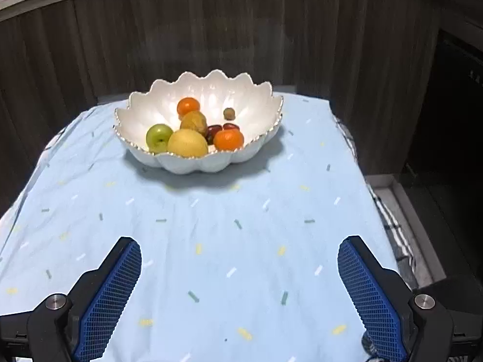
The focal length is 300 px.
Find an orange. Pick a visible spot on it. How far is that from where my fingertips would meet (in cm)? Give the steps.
Where the fingertips would meet: at (241, 241), depth ≈ 12.9 cm
Orange: at (228, 140), depth ≈ 44.6 cm
Ahead = object depth - fingertip depth = 44.6 - 12.9 = 31.7 cm
Right of the fingertips ≈ -1.7 cm
Down from the fingertips ≈ -6.3 cm
Straight-line distance = √(ahead² + right² + down²) = √(31.7² + (-1.7)² + (-6.3)²) = 32.4 cm
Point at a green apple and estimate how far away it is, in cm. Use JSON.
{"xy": [157, 136], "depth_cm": 45.3}
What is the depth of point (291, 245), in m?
0.332
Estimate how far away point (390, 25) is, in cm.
67.0
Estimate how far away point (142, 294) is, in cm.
28.4
